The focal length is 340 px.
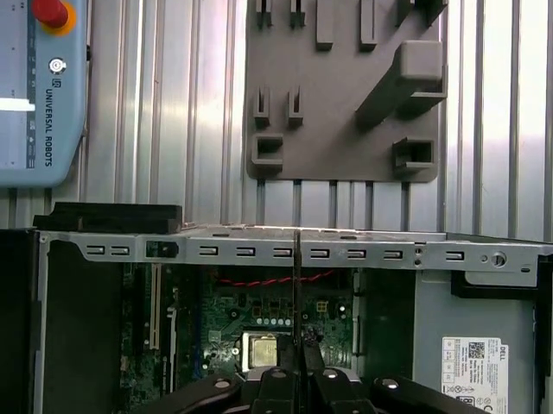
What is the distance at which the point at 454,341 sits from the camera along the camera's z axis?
21.7 cm

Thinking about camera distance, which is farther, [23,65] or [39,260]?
[23,65]

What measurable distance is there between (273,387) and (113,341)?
298mm

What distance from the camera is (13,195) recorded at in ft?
1.216

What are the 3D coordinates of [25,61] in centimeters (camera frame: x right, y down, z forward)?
(-25.6, -15.4, 34.7)

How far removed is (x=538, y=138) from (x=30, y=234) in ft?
1.571

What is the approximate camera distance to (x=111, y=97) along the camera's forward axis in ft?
1.232

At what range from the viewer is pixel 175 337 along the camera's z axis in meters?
0.289

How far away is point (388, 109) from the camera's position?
0.324m

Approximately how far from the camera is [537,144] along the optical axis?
372 millimetres

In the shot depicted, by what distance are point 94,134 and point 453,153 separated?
39.4cm

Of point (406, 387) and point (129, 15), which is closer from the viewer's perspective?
point (406, 387)

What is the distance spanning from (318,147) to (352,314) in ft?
0.594

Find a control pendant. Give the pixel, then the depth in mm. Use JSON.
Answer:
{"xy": [38, 95], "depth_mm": 345}

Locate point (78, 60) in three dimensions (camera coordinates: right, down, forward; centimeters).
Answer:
(-20.1, -15.4, 34.5)

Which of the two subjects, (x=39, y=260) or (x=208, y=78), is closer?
(x=39, y=260)

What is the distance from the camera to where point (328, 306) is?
1.173ft

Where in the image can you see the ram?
(295, 285)

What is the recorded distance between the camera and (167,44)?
0.376m
